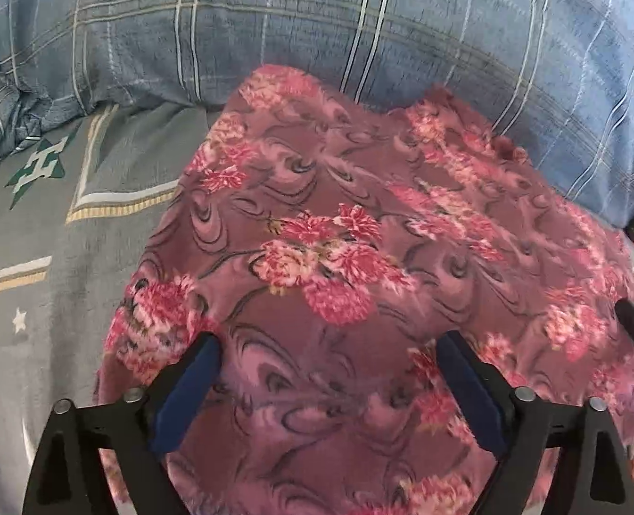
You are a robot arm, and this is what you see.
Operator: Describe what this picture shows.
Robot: A piece of pinkish fabric with a floral and swirl pattern lies on a grey patterned cloth, with blue checked fabric behind it and two black gripper fingers in front.
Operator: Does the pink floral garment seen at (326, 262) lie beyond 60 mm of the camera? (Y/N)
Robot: Y
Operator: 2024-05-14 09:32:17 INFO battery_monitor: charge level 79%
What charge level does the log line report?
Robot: 79%
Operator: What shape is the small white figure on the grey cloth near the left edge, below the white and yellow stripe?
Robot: A star
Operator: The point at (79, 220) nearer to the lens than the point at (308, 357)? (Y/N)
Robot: N
